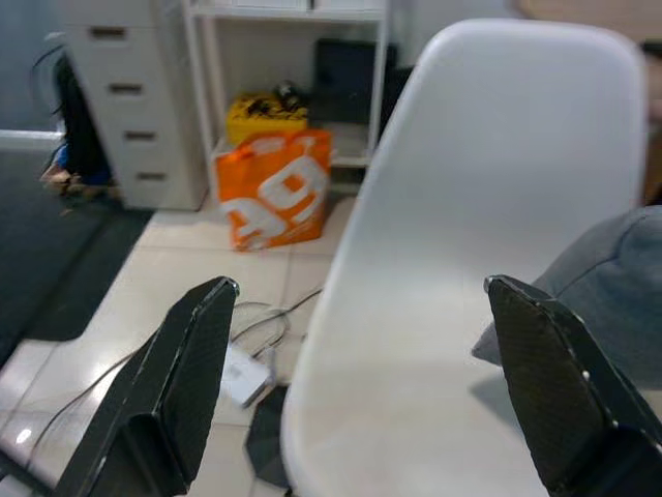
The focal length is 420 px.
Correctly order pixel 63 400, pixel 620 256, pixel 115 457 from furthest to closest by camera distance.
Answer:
pixel 63 400, pixel 620 256, pixel 115 457

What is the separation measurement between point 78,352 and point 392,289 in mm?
831

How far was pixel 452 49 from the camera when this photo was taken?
52.6 cm

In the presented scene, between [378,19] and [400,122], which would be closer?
[400,122]

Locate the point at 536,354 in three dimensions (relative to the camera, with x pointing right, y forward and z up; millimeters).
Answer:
(41, 85, -21)

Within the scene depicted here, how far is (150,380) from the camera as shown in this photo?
0.233 ft

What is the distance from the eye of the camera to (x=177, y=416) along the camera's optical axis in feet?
0.239

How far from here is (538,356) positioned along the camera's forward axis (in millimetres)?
84

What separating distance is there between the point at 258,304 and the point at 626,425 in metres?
1.108

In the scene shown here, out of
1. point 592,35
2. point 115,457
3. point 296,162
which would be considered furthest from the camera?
point 296,162

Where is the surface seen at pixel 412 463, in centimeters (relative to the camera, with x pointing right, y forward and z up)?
(9.0, 48.7, -24.8)

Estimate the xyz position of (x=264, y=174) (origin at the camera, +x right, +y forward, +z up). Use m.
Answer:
(-0.187, 1.142, 0.199)

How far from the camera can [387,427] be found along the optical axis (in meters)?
0.520

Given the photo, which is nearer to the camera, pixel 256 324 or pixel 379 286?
pixel 379 286

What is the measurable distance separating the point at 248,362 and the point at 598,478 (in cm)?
97.3

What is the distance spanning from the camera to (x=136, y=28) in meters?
1.020

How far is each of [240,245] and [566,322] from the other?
1.222 m

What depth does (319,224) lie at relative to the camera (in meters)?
1.301

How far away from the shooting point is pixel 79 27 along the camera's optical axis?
1.023m

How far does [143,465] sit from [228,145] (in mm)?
1339

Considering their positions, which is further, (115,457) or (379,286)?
(379,286)

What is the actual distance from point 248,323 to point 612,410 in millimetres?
1073

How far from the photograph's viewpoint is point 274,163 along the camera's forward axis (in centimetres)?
114.0
